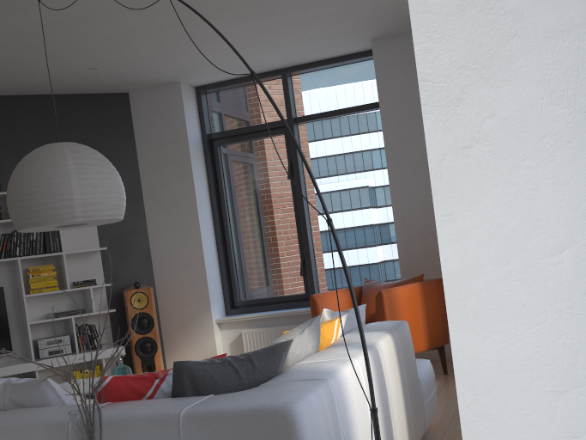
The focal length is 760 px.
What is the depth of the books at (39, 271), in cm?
718.6
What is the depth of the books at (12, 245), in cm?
701.3
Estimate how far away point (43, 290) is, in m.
7.156
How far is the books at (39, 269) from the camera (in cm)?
718.5
